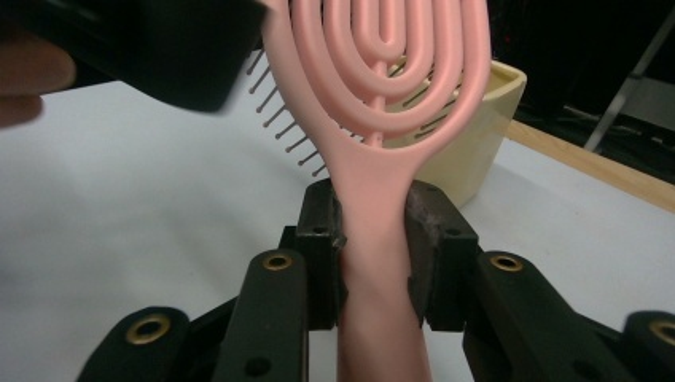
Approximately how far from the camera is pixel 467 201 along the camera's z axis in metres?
0.294

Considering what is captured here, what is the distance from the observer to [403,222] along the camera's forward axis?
93 mm

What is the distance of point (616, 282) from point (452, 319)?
24.8cm

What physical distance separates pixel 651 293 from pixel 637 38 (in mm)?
1464

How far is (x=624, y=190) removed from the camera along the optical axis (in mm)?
370

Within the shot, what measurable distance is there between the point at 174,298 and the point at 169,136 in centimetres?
20.2

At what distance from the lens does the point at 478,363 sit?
0.235 ft

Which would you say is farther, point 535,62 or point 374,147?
point 535,62

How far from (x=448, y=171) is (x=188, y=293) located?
0.632 feet

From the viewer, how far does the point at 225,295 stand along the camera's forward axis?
22.1 centimetres

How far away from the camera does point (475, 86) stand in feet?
0.315

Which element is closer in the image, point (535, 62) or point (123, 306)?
point (123, 306)

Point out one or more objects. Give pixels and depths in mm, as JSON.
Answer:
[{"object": "clamped handle", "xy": [374, 239], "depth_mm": 90}]

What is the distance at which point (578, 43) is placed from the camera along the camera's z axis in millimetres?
1397

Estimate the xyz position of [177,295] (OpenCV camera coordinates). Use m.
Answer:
(-0.102, 0.067, 0.220)

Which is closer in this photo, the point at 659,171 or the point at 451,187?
the point at 451,187

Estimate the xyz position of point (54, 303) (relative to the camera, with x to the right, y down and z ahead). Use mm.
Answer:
(-173, 69, 210)

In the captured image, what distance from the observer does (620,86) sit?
1333 millimetres
